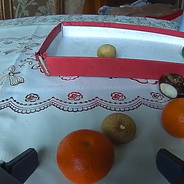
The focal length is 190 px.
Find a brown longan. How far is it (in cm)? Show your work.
Location: (119, 128)
Edge pixels: (107, 116), (131, 140)
Size in the image = √((131 − 107)² + (140 − 116)²) = 34 px
Actual size ≈ 3.2 cm
Depth = focal length × actual size / size in the image = 190 × 3.2 / 34 = 17.9 cm
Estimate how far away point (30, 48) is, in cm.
34.8
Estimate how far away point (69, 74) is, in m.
0.259
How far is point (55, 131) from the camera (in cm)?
18.1
